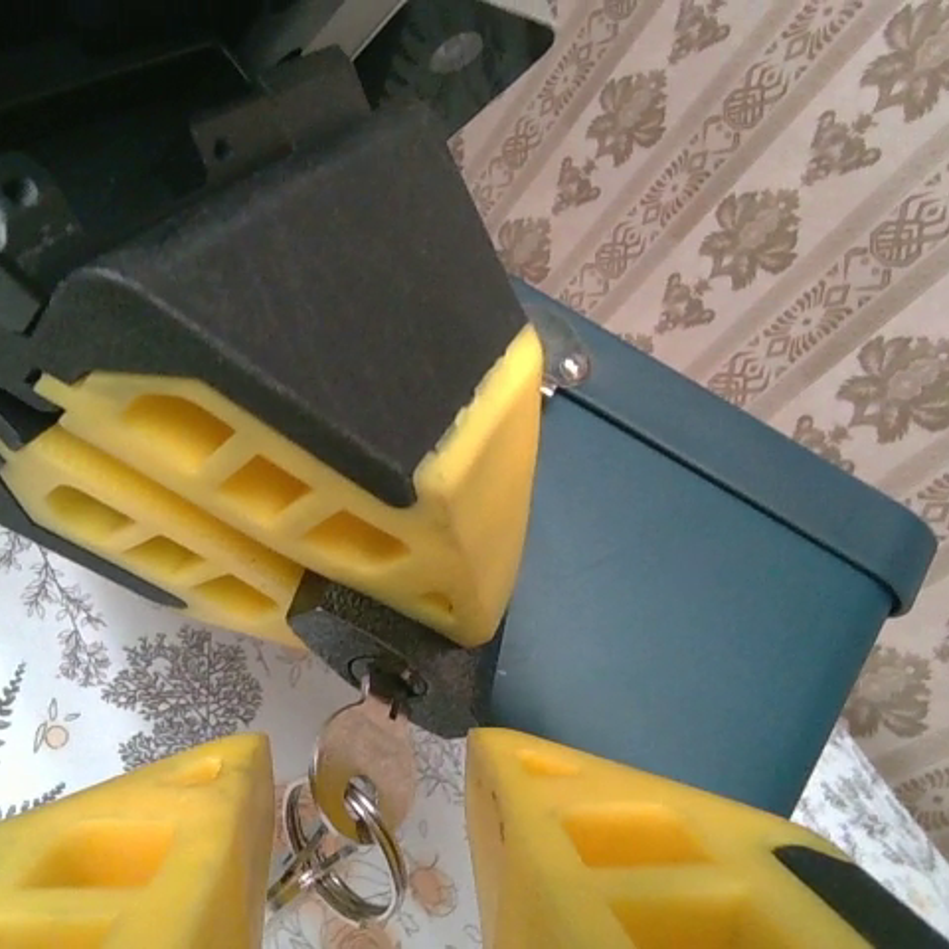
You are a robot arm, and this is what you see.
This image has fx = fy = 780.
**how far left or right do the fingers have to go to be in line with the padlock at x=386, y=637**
2 mm to the right.

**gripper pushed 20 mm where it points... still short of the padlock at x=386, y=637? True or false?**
False.

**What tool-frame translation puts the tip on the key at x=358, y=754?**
2 mm to the left, 0 mm up and 2 mm forward.

